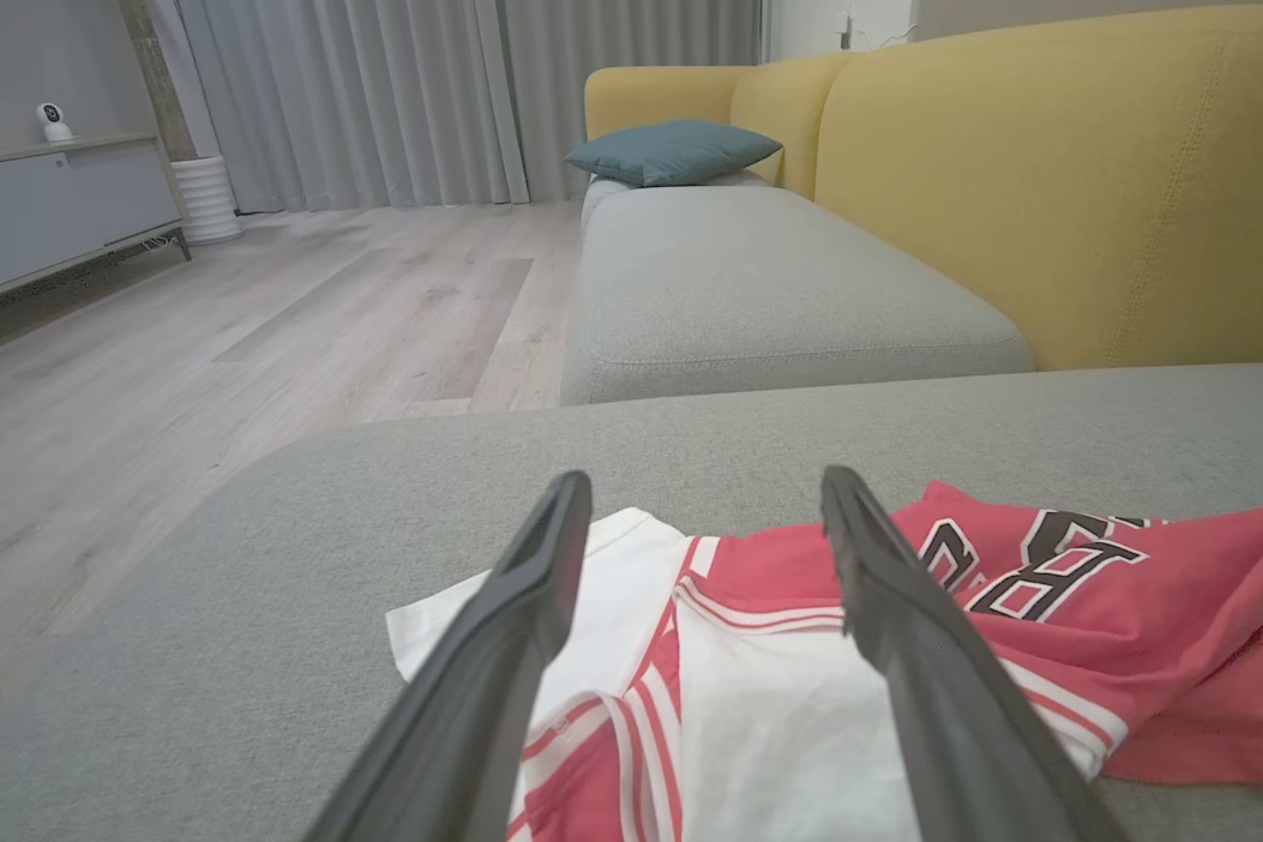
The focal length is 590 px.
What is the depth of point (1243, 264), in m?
0.59
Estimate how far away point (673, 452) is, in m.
0.39
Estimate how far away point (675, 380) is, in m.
0.63
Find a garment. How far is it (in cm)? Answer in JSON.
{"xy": [1233, 648], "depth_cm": 20.1}
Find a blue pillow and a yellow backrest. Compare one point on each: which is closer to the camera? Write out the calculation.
Blue pillow: pixel (684, 150), depth ≈ 161.3 cm
Yellow backrest: pixel (1131, 166), depth ≈ 59.1 cm
Compare the depths: 59.1 < 161.3
Answer: yellow backrest
